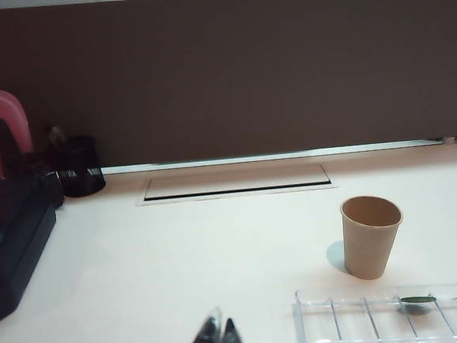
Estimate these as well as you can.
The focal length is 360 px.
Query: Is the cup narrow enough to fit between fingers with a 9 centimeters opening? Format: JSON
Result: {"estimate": true}
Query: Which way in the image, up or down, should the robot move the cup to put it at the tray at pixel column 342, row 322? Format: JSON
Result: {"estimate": "down"}
